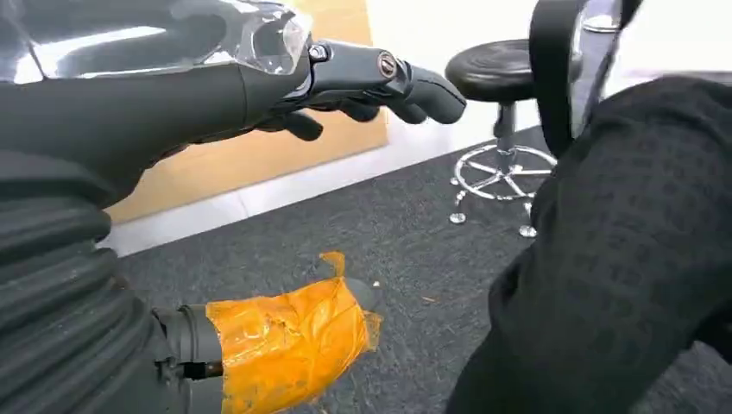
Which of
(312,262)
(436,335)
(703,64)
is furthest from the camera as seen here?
(312,262)

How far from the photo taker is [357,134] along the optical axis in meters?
1.49

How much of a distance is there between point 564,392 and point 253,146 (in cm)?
138.9

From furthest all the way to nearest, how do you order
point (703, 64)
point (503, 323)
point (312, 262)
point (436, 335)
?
point (312, 262) > point (436, 335) > point (703, 64) > point (503, 323)

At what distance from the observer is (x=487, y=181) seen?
46.88 inches

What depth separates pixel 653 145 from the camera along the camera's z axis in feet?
0.97

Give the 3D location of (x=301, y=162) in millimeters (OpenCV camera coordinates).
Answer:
(-255, -188, 1514)

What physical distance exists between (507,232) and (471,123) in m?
0.62

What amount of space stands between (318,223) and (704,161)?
3.921 feet

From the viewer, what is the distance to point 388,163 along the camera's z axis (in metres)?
1.59

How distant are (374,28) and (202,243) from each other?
1033 mm

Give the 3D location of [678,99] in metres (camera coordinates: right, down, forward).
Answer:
(0.265, -0.093, 0.314)

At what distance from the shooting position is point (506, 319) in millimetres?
247

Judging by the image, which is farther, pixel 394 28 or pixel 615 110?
pixel 394 28

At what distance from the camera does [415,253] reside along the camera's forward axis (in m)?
1.14

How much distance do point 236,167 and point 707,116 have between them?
141.4 centimetres

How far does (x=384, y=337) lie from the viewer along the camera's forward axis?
0.93m

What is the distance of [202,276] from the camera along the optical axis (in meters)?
1.31

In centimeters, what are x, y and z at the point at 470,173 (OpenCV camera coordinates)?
(38.3, -12.8, 135.6)

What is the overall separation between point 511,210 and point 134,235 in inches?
58.02

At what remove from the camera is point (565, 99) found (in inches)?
18.85

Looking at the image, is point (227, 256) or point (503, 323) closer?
point (503, 323)
